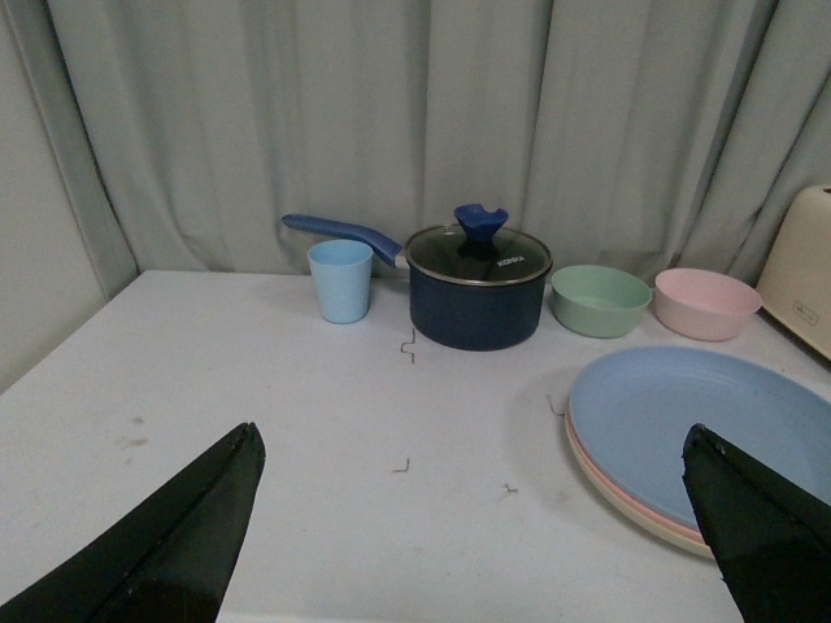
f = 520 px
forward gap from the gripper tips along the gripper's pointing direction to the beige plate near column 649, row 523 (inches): 6.6
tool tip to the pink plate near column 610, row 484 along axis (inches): 7.5
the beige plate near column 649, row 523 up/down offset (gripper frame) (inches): 9.4 down
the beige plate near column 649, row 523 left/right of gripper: right
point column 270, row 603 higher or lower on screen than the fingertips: lower
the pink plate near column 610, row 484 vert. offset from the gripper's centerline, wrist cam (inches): 8.9 down
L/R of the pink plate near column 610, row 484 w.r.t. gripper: right
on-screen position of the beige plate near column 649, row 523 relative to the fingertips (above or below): below
